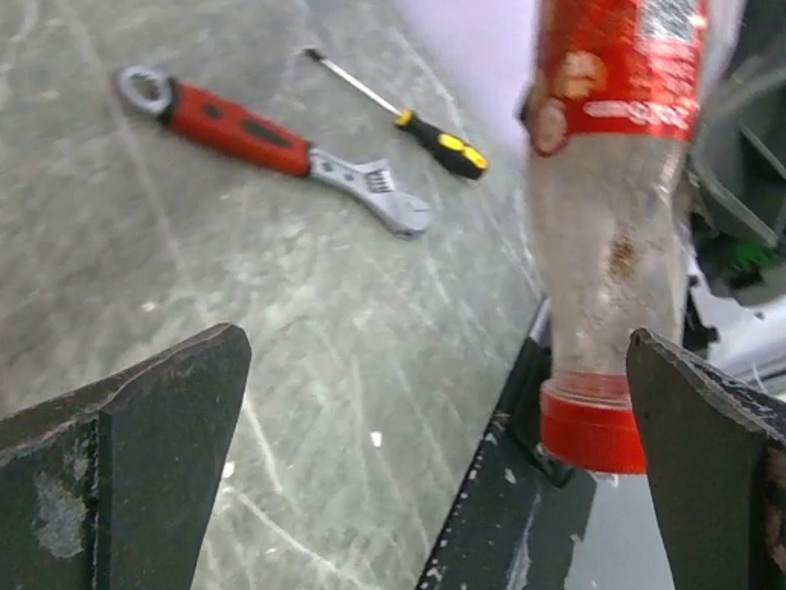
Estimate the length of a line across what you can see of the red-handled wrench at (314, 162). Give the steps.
Actual size: about 25.1 cm
Edges: (118, 71), (430, 216)
Size in the image = sqrt((430 - 118)^2 + (216 - 71)^2) = 344 px
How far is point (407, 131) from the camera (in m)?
0.617
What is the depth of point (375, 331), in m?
0.465
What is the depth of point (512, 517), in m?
0.477
